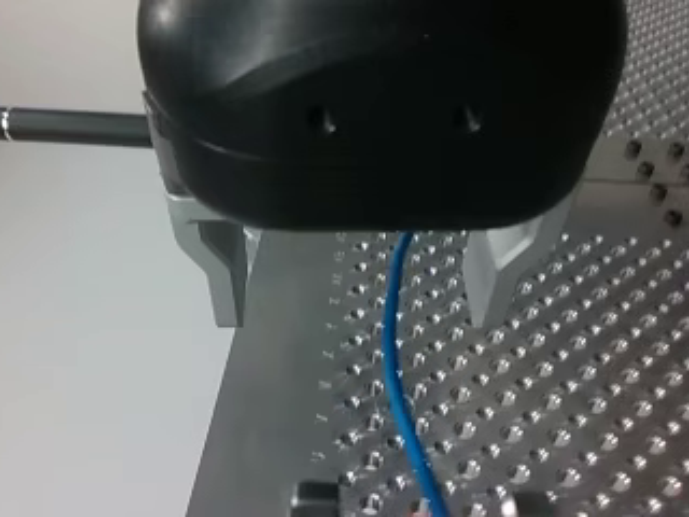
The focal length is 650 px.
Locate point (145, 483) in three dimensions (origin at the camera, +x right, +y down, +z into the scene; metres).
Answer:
(-0.307, 0.347, 0.987)

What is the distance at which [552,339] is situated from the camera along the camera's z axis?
33.5 centimetres

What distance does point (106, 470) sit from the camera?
1004 millimetres

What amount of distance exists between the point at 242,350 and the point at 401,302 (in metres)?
0.090

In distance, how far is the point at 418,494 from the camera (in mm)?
264

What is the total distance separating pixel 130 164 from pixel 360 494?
1627 mm

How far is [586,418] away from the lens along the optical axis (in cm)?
29.7

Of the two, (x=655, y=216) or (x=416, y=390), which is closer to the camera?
(x=416, y=390)

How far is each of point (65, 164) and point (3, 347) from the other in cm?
66.8

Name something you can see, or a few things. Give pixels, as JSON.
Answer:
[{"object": "cable", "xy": [390, 356]}]

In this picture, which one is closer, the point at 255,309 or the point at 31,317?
the point at 255,309

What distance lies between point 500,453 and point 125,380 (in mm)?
992

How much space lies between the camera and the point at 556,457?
0.919 feet

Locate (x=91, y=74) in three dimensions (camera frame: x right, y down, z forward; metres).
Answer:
(-0.660, -0.480, 1.696)

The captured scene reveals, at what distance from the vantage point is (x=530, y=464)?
0.277 meters

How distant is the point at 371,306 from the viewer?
35.0 centimetres

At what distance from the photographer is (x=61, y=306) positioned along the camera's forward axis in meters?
1.314

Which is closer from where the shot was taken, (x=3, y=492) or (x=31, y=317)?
(x=3, y=492)
